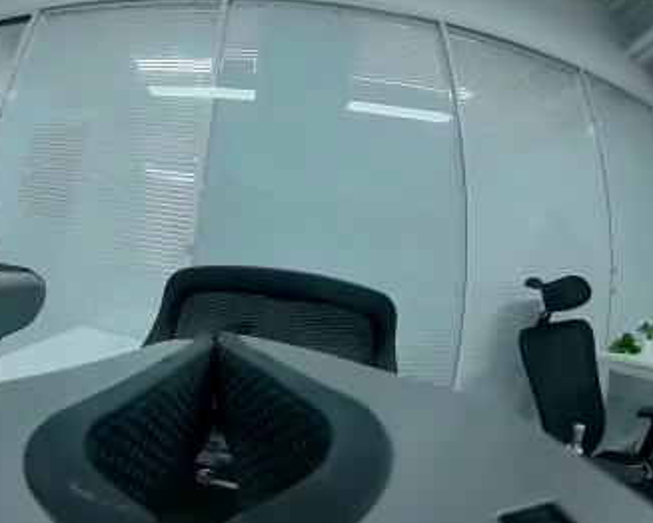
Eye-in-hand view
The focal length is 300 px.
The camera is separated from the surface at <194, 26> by 61.9 centimeters.
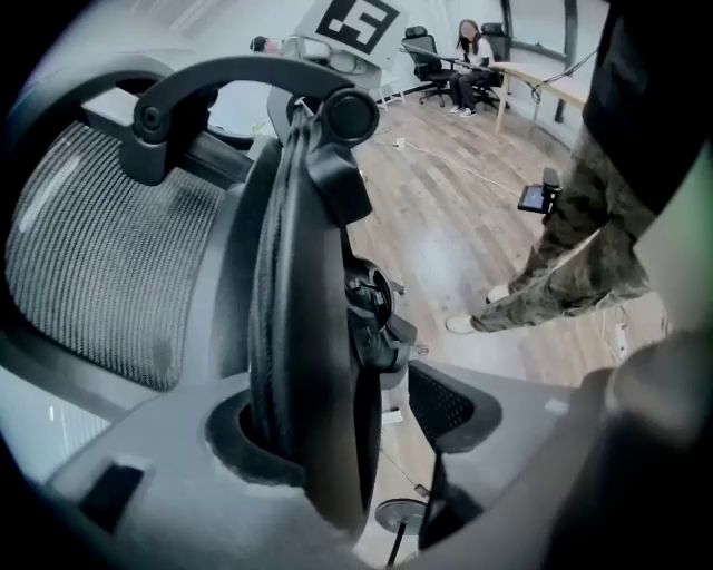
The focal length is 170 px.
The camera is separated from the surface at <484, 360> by 75.0 centimeters.
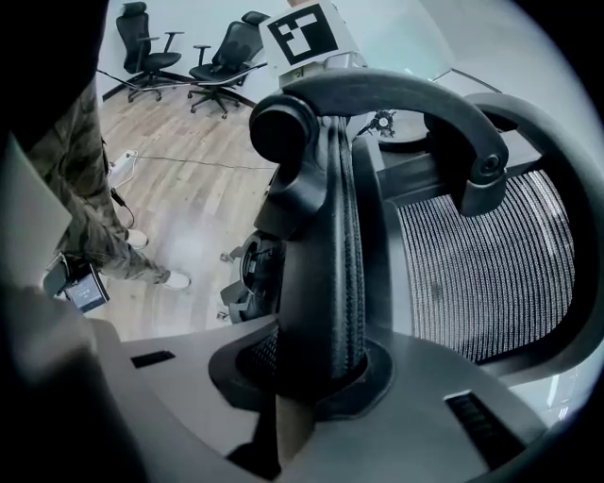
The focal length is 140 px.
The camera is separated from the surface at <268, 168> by 134.3 centimeters.
